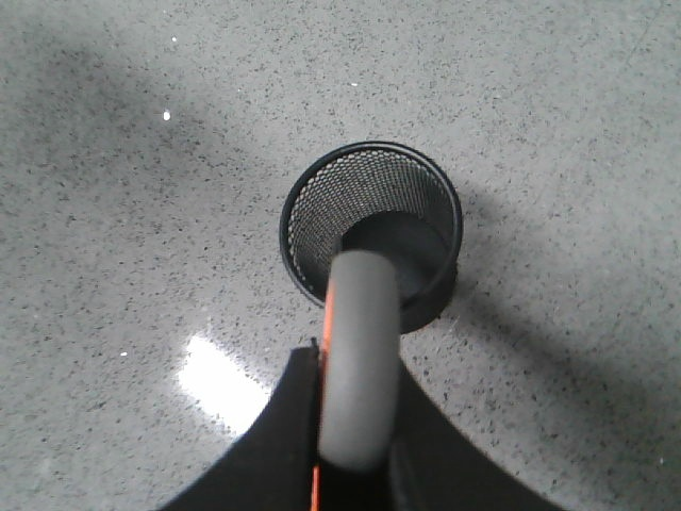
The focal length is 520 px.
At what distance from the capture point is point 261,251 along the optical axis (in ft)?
1.196

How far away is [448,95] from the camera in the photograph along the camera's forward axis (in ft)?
1.219

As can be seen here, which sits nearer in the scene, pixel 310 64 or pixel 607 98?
pixel 607 98

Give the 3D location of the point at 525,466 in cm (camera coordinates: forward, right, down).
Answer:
(29.6, 10.2, 12.5)

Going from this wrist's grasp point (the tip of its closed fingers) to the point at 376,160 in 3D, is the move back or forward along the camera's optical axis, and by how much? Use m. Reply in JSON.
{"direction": "forward", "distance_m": 0.157}

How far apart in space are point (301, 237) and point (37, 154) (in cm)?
27.7

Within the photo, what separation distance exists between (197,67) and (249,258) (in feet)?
0.557

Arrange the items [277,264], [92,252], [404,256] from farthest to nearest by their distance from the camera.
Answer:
[92,252]
[277,264]
[404,256]

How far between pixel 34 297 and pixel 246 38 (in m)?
0.255

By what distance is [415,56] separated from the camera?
0.385 meters

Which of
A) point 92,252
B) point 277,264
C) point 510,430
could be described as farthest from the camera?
point 92,252

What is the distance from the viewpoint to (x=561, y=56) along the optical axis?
36.4 centimetres

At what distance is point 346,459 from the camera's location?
0.074 metres

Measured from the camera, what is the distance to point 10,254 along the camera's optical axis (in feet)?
1.324

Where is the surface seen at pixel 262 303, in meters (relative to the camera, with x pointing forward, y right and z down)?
(0.354, -0.056, 0.040)

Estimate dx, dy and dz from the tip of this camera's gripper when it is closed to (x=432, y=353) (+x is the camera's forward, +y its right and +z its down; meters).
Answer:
(0.206, 0.054, 0.036)

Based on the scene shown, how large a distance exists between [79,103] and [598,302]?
1.366ft

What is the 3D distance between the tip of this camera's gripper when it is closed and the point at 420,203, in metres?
0.209

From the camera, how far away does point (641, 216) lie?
32.3cm

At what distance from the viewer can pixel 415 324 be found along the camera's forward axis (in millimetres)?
316

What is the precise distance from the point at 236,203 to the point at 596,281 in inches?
9.62

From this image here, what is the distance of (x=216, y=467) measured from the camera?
0.071m

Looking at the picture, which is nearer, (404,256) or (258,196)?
(404,256)

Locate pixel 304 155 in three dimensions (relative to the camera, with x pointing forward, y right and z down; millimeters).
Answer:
(379, -29, -64)

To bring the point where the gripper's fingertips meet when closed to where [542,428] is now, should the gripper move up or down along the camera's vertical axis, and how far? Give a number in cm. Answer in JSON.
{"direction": "down", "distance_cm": 7.3}

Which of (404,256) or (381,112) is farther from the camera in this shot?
(381,112)

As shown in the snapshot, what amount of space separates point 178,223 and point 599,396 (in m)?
0.298
